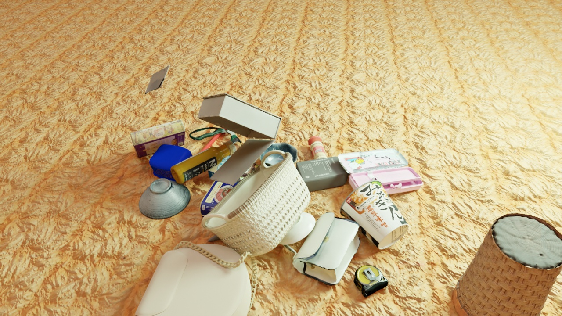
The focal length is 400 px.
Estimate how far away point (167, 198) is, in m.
1.03
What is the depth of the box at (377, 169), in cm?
108.0
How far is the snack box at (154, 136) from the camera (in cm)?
118.1
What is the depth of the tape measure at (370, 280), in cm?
85.3
